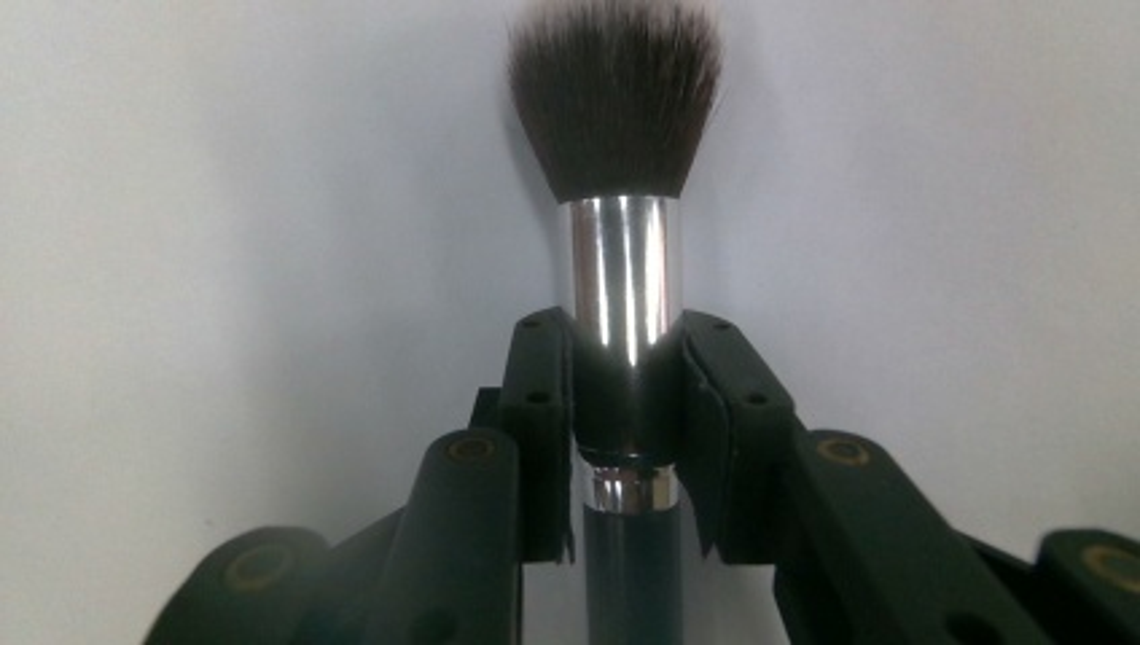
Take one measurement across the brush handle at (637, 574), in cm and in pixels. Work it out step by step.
Physical size ≈ 1.3 cm
Edge pixels: (588, 576), (680, 573)
Apparent size = sqrt((680 - 588)^2 + (576 - 573)^2) = 92 px
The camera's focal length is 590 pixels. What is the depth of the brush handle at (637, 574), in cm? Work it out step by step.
Distance from the camera = focal length * physical size / apparent size = 590 * 1.3 / 92 = 8.3 cm
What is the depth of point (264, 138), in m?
0.11
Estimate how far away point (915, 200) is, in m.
0.11
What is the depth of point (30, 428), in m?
0.11
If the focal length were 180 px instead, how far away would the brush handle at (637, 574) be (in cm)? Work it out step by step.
Distance from the camera = focal length * physical size / apparent size = 180 * 1.3 / 92 = 2.5 cm
